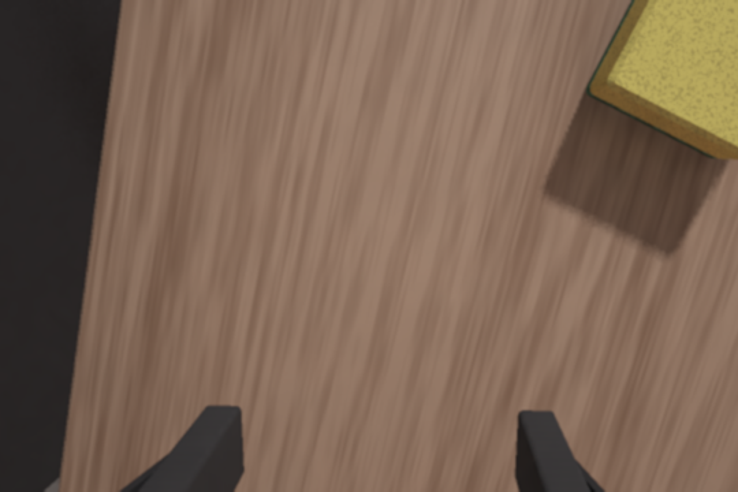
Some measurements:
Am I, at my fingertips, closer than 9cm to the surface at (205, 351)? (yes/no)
No.
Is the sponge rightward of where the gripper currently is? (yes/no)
Yes.
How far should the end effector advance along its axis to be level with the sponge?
The approach depth from the fingertips to the sponge is about 6.6cm.
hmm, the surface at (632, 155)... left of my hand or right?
Horizontally, the surface at (632, 155) is offset from the gripper to the right.
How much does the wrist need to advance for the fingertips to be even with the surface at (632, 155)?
The forward distance from the fingertips along the tool axis to the surface at (632, 155) is 9.9cm.
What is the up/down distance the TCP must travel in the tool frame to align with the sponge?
In the end effector's frame, the sponge's up/down displacement from the approach line is 9.9cm up.
